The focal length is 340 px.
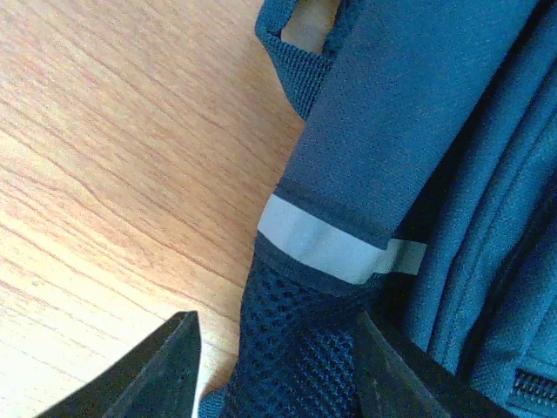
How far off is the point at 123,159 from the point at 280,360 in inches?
3.45

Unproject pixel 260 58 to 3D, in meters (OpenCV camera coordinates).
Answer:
(-0.006, -0.058, 0.130)

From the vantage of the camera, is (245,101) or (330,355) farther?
(245,101)

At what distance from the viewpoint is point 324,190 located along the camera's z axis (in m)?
0.087

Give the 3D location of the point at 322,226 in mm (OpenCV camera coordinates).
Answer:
(12, 4, 87)

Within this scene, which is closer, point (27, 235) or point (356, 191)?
point (356, 191)

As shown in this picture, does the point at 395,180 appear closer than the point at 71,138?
Yes

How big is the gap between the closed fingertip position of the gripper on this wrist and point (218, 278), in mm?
45

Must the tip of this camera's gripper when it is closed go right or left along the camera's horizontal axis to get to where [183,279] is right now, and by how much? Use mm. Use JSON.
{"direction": "left", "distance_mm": 36}

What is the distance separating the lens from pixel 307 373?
9.2 cm

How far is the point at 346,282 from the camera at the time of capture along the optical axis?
0.294 ft

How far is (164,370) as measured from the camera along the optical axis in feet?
0.237

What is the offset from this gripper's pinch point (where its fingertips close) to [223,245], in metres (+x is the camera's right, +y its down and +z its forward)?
(-0.021, -0.021, 0.038)

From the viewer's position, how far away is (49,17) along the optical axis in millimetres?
116

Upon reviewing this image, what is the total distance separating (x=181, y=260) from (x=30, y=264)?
5.2 cm

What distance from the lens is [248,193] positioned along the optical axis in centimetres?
13.3

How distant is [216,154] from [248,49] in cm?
4.2

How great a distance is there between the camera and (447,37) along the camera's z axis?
81mm

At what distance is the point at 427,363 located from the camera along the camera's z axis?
0.063 metres

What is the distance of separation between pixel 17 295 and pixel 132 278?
0.126ft

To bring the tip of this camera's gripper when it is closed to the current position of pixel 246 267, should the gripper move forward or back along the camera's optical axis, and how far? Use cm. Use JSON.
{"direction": "forward", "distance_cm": 3.9}

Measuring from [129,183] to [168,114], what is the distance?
2.9 cm

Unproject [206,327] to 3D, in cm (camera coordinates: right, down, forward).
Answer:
(-2.7, 4.6, 13.3)

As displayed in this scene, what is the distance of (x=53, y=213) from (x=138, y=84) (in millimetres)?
55

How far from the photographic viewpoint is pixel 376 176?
85 millimetres
